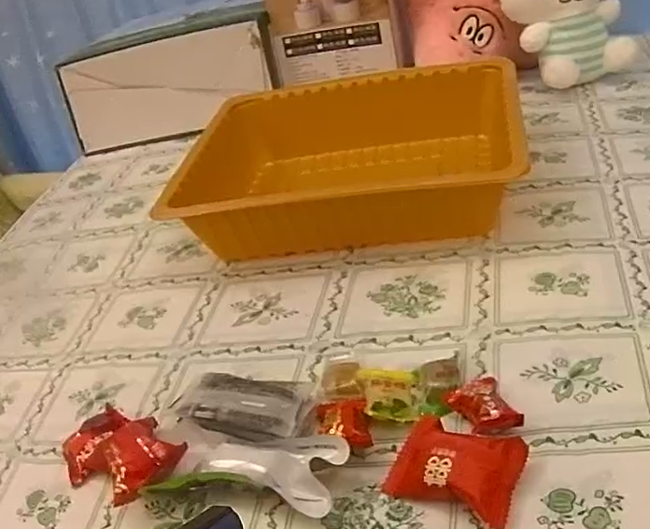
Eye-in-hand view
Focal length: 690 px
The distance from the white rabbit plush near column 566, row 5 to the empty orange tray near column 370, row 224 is 35 centimetres.
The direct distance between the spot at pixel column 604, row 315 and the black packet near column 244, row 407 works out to 22 centimetres.
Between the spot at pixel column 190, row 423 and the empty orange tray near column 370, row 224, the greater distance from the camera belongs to the empty orange tray near column 370, row 224.
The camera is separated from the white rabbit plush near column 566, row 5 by 65 centimetres.
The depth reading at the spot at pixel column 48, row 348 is 52 centimetres.
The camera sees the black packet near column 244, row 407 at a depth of 38 centimetres.
